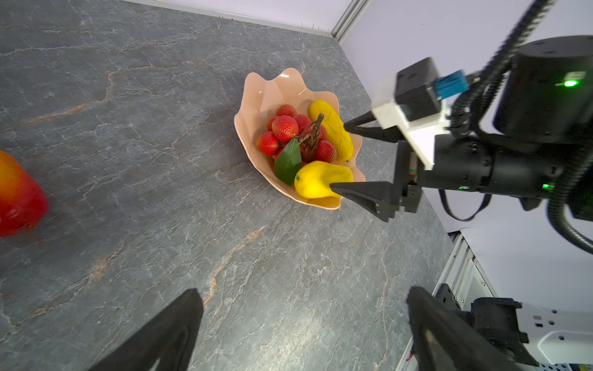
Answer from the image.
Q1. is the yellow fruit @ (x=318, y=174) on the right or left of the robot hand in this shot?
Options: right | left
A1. right

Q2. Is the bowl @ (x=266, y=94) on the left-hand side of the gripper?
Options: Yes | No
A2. Yes

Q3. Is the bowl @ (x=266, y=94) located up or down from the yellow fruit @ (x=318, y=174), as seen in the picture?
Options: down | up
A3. up

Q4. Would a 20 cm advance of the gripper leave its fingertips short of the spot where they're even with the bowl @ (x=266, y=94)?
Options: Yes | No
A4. Yes

